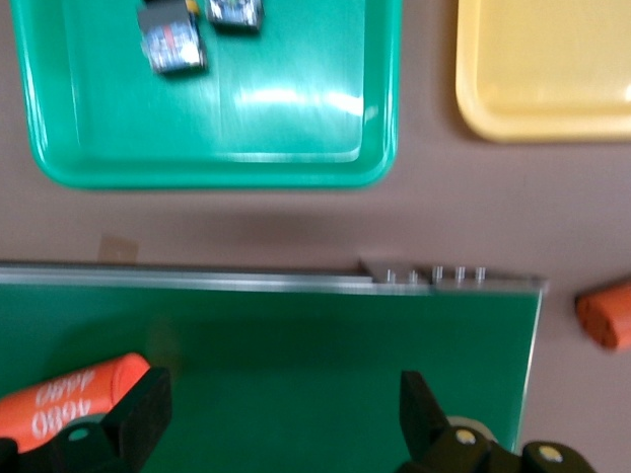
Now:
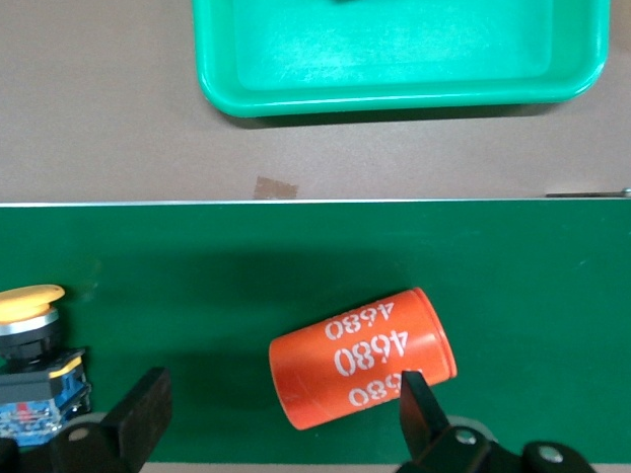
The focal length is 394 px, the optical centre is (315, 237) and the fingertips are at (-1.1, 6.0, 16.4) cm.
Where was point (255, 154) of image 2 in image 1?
[99, 214]
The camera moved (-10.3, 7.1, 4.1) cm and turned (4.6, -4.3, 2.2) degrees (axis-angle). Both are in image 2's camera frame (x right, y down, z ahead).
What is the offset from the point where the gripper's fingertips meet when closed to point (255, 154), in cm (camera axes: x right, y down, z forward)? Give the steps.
Match in image 1: (99, 214)
Lens distortion: small
Without the rotation = (99, 214) rotated by (-4.6, 4.3, -2.2) degrees = (136, 253)
Disparity in x = 136 − 255 = -119 px
Pixels from centre = 136 − 315 = -179 px
Depth = (focal length × move right − pixels from centre × move ahead) / disparity = (394 × (-10.3) − (-179) × 4.1) / (-119) = (-4058.2 − (-733.9)) / (-119) = -3324.3 / (-119) = 27.9 cm
Right of the camera = (x − centre x) × depth / focal length = (255 − 315) × 27.9 / 394 = -4.2 cm
Down from the camera = (y − centre y) × depth / focal length = (154 − 237) × 27.9 / 394 = -5.9 cm
Offset = (right, down, depth) − fingertips = (-4.2, -5.9, 27.9) − (-1.1, 6.0, 16.4) = (-3.1, -11.9, 11.5) cm
Would closing now pinch that exact spot? no
